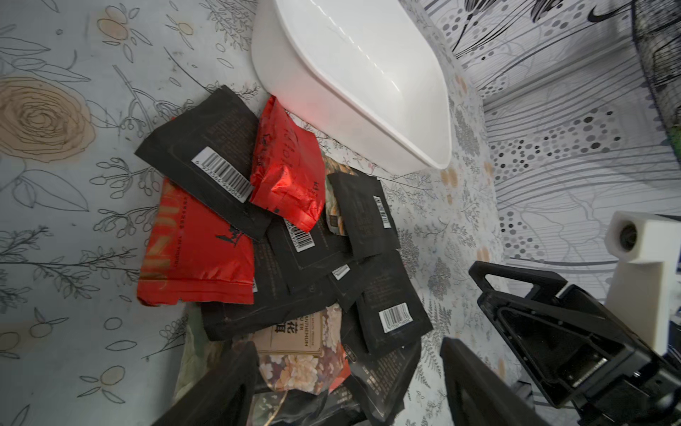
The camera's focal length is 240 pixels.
Can you confirm the jaws are lined up with the floral tan sachet located at (294, 354) to within 0.04 m? True or false?
False
The shiny red sachet located at (287, 173) closer than 0.2 m to the fingertips? True or false?
True
How far away from the viewer does the floral tan sachet located at (294, 354) sit?
About 0.149 m
